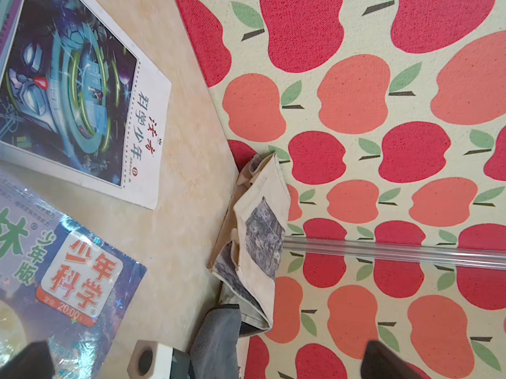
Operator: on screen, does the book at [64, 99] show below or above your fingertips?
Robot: In the photo, the book at [64, 99] is above the fingertips.
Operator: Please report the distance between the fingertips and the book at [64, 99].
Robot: 28.1 cm, roughly.
